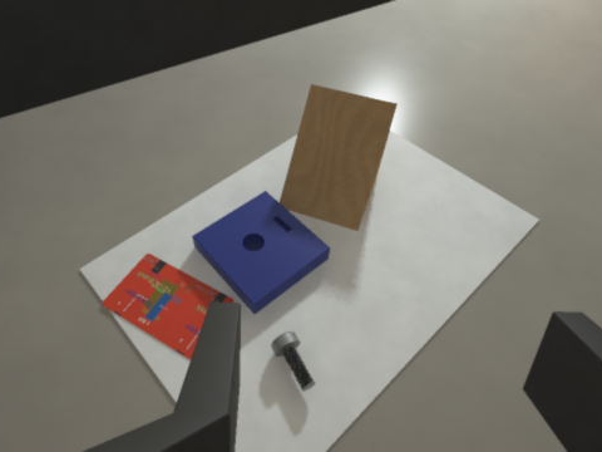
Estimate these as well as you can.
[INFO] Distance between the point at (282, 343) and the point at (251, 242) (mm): 93
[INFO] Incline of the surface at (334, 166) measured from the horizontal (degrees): 47
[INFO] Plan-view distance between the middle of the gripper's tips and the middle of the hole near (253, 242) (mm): 162
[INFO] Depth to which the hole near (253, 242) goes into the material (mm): 9
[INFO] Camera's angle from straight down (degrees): 38
